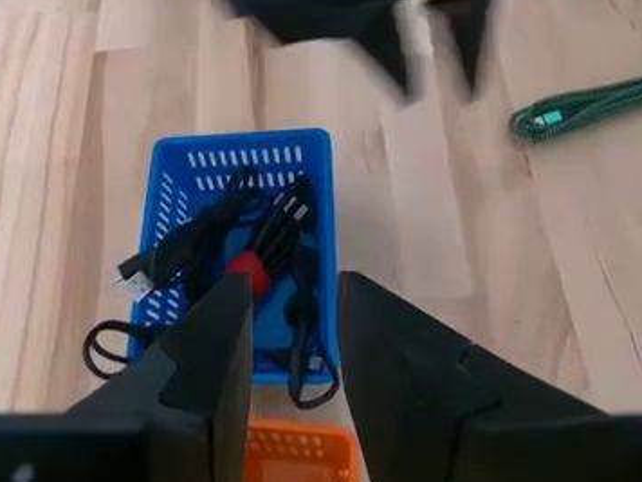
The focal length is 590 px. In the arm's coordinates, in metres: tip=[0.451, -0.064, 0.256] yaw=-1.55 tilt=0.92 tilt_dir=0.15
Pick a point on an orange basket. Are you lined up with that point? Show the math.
Orange basket: at (302, 475)
Spot straight below the gripper: (340, 471)
Gap right in the picture ~ -0.022 m
Gap up in the picture ~ 0.001 m
Picture right, in the arm's axes = (cos(yaw), sin(yaw)) = (cos(-1.55), sin(-1.55)) = (0.021, -1.000)
Picture up, in the arm's axes = (-sin(yaw), cos(yaw)) = (1.000, 0.021)
Move = gap right * picture right + gap up * picture up = -0.022 * (0.021, -1.000) + 0.001 * (1.000, 0.021) = (0.001, 0.022) m
Target = tip + move = (0.451, -0.064) + (0.001, 0.022) = (0.452, -0.042) m
Length of the move = sqrt(0.001**2 + 0.022**2) = 0.022 m
Lined up (within 0.02 m)? 0.022 >= 0.02, so no
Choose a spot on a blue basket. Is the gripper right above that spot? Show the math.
Blue basket: at (193, 159)
Spot straight below the gripper: (340, 471)
Gap right in the picture ~ -0.080 m
Gap up in the picture ~ 0.189 m
Picture right, in the arm's axes = (cos(yaw), sin(yaw)) = (cos(-1.55), sin(-1.55)) = (0.021, -1.000)
Picture up, in the arm's axes = (-sin(yaw), cos(yaw)) = (1.000, 0.021)
Move = gap right * picture right + gap up * picture up = -0.080 * (0.021, -1.000) + 0.189 * (1.000, 0.021) = (0.187, 0.084) m
Target = tip + move = (0.451, -0.064) + (0.187, 0.084) = (0.638, 0.020) m
Length of the move = sqrt(0.187**2 + 0.084**2) = 0.205 m
Lined up (within 0.02 m)? 0.205 >= 0.02, so no
